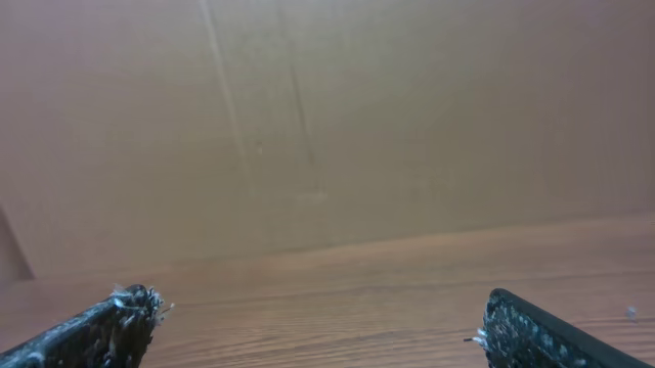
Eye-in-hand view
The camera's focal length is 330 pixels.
**Range to the point at (x=251, y=263)?
Options: 68.2 centimetres | 47.9 centimetres**
68.2 centimetres

**Distance of the point at (x=645, y=229) from the lens?
Options: 34.5 centimetres | 48.9 centimetres**
48.9 centimetres

**Which is the more distant of the point at (x=67, y=15) and the point at (x=481, y=79)?
Options: the point at (x=67, y=15) | the point at (x=481, y=79)**
the point at (x=67, y=15)

**Tell me the distance from the viewpoint to the point at (x=504, y=30).
Options: 52.1 centimetres | 97.5 centimetres | 27.8 centimetres**
52.1 centimetres

